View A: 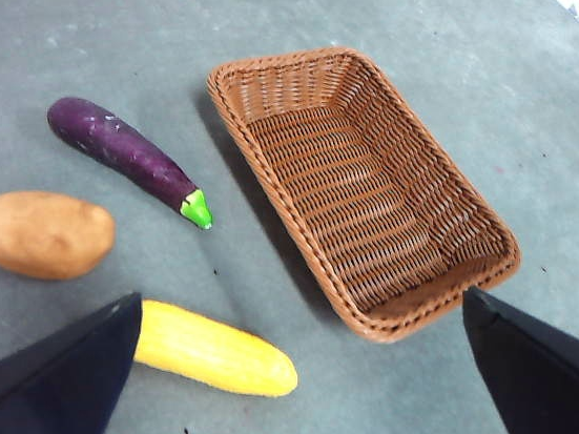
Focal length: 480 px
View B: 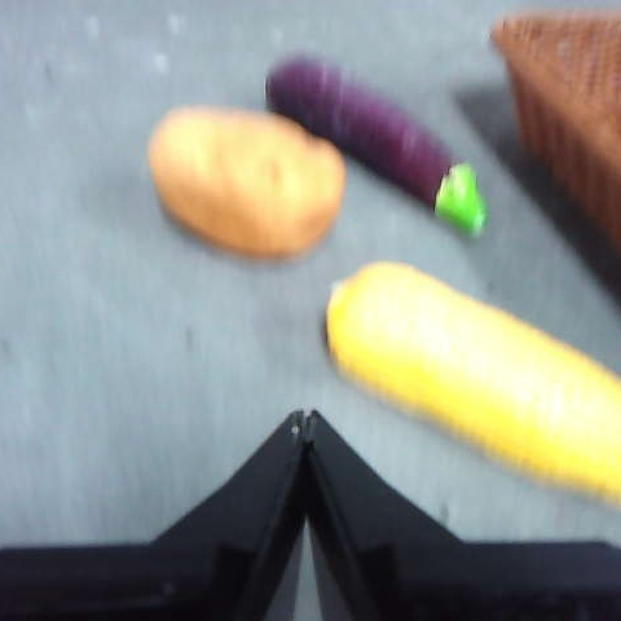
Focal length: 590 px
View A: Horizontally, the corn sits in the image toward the left.
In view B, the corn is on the right.
